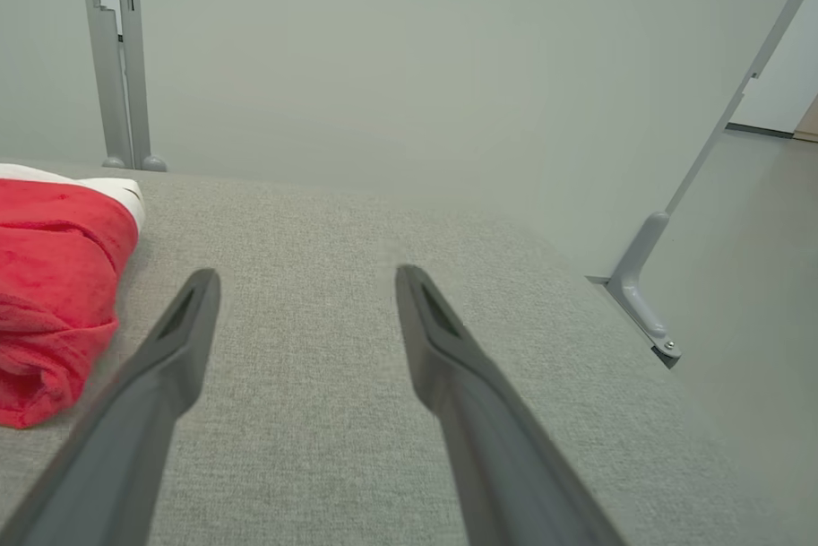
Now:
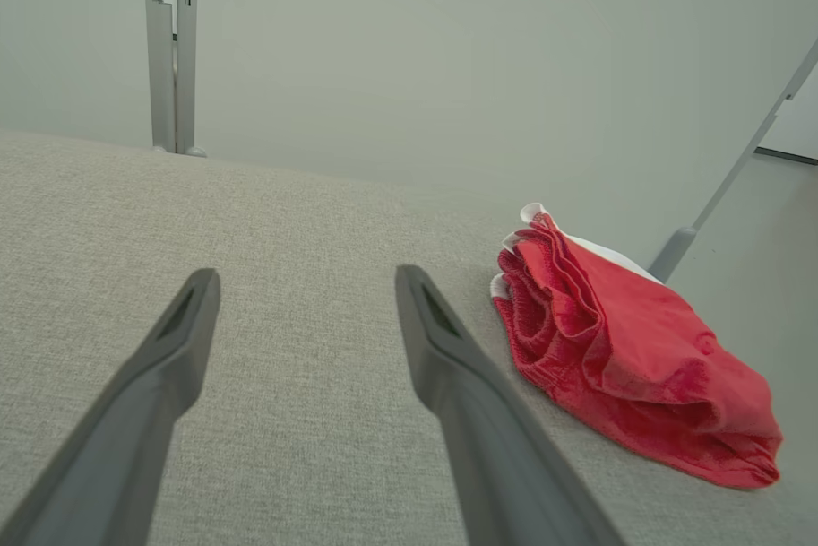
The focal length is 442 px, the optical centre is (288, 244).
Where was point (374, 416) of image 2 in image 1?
[289, 462]
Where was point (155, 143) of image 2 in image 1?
[110, 154]
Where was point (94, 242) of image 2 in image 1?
hidden
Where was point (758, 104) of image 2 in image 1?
[723, 84]
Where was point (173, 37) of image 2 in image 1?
[119, 39]
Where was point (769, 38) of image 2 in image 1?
[731, 16]
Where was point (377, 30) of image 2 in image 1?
[330, 27]
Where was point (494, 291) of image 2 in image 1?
hidden
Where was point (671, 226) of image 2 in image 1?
[642, 212]
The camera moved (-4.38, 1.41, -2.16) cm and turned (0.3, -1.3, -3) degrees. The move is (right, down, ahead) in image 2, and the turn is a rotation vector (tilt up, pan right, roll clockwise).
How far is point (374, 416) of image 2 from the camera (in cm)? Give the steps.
Same point in image 1: (289, 462)
Lens distortion: small
Without the rotation = (289, 462) rotated by (-0.3, 1.3, 3) degrees = (288, 465)
Shift in x = 288 - 374 = -86 px
Pixels from centre = 288 - 288 = 0 px
Depth = (focal length * move right - pixels from centre * move ahead) / shift = (442 * (-4.38) - 0 * (-2.16)) / (-86) = (-1935.96 - 0) / (-86) = -1935.96 / (-86) = 22.5 cm
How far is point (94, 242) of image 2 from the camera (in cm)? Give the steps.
Same point in image 1: hidden, so can't triangulate
Estimated depth: about 29.7 cm
